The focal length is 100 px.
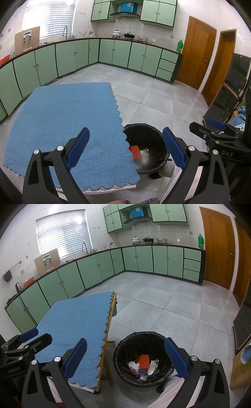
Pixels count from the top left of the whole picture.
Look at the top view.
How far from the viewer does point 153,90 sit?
5.568 ft

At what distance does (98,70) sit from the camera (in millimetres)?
2102

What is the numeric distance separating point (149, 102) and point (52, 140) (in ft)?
4.28

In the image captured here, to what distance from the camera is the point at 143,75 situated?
7.235 ft

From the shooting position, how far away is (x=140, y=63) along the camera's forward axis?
7.025 ft

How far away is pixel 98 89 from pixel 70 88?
17.4 cm

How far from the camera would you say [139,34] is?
219.0 centimetres

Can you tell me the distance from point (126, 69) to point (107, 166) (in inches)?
93.51

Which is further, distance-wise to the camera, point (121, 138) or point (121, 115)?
point (121, 115)

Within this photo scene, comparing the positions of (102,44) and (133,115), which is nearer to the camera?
(133,115)

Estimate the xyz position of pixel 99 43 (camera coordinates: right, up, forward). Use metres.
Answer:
(-0.734, 1.652, 2.220)

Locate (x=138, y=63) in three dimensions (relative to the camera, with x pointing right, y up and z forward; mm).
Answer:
(303, 954, 2163)

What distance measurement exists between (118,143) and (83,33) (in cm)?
301.4

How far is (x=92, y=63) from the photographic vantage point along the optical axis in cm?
238.8

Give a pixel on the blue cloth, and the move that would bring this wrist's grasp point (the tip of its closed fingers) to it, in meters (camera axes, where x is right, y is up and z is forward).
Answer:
(66,113), offset (-0.252, -0.008, 0.214)

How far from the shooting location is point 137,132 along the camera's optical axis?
0.66m

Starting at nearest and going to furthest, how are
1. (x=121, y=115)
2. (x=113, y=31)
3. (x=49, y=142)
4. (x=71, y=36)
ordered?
(x=49, y=142), (x=121, y=115), (x=71, y=36), (x=113, y=31)

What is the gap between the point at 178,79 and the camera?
96.32 inches
